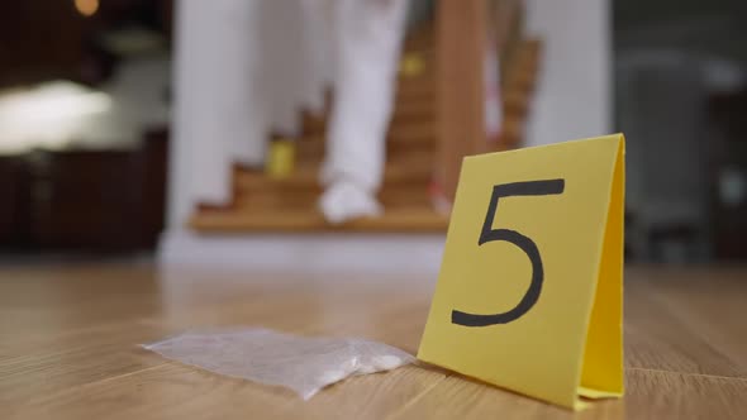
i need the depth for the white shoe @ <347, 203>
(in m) 2.148
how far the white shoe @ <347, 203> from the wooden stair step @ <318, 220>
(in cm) 17.9
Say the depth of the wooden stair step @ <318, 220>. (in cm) 228.4
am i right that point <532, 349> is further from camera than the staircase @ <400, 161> nope
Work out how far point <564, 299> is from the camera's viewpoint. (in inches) 27.7
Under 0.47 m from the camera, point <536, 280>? nope
